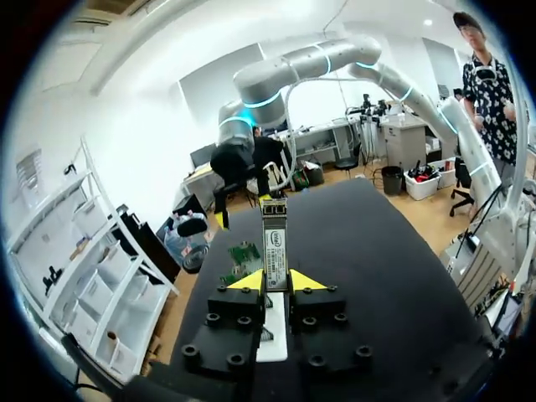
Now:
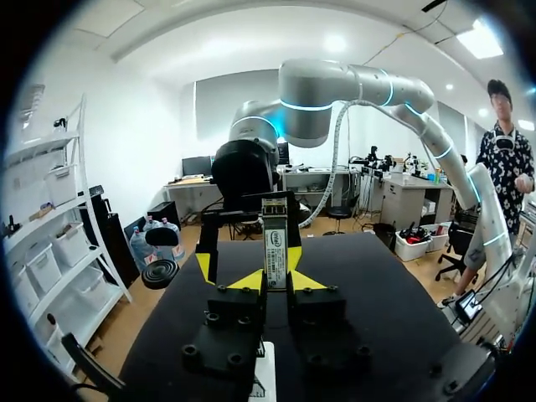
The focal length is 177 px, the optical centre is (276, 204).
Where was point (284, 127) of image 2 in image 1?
[252, 119]
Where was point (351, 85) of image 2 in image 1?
[287, 73]
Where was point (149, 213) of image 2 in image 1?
[174, 212]
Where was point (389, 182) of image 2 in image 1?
[388, 126]
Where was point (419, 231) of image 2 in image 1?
[426, 169]
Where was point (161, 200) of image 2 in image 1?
[182, 196]
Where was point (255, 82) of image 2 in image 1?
[234, 63]
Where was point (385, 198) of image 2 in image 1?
[388, 142]
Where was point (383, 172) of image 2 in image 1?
[380, 117]
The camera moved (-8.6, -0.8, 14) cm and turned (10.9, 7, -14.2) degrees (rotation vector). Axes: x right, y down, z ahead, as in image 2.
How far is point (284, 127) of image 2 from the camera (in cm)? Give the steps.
Match in image 1: (252, 119)
Lens distortion: too large to triangulate
Depth ≈ 31.6 cm
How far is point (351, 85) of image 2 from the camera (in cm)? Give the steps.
Match in image 1: (287, 73)
Lens distortion: too large to triangulate
Depth ≈ 23.7 cm
